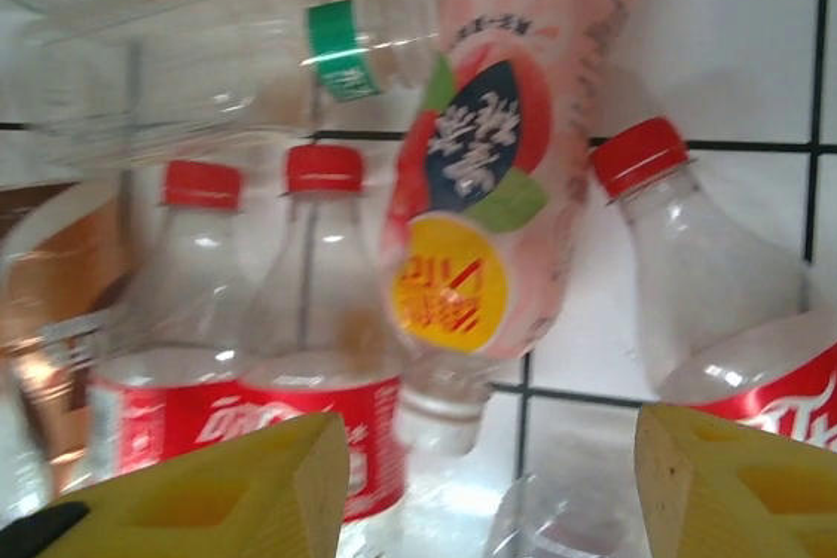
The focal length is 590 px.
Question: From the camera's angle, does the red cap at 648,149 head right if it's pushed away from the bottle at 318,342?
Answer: yes

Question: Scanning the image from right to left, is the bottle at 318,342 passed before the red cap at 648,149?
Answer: no

